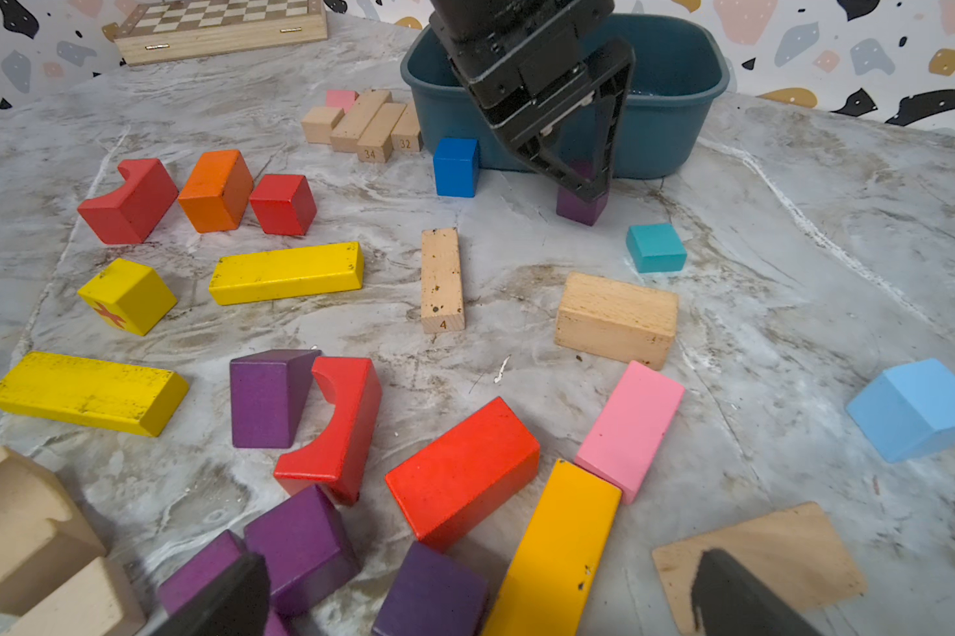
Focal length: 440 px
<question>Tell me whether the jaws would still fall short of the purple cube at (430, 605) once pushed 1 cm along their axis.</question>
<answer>yes</answer>
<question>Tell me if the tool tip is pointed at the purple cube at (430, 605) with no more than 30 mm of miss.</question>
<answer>no</answer>
